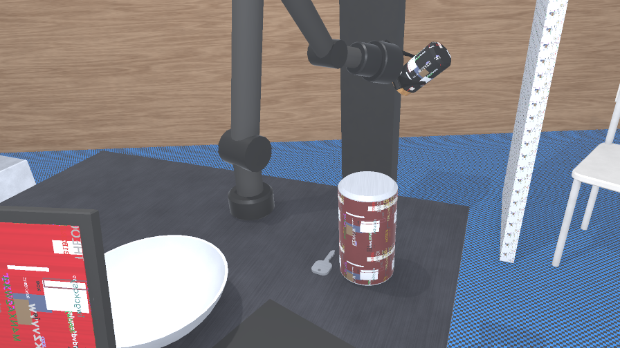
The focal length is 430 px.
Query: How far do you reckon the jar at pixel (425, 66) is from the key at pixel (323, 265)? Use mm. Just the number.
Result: 580
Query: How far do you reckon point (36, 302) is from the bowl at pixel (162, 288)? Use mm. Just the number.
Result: 231
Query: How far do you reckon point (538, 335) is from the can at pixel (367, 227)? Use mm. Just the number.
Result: 1459
